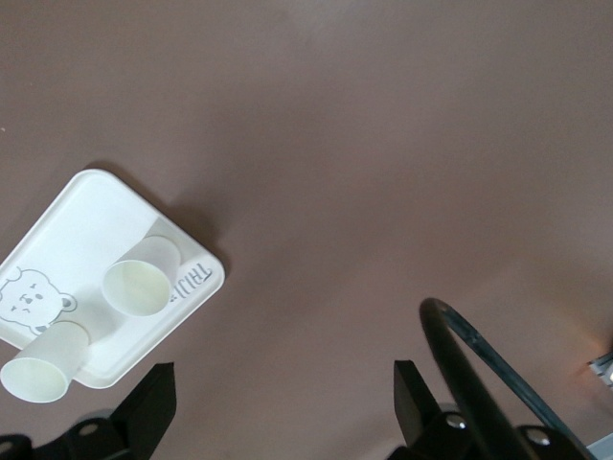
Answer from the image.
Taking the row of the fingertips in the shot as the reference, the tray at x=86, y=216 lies above it.
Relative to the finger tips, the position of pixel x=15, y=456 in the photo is lower.
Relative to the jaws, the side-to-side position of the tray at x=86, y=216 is 26.0 cm left.
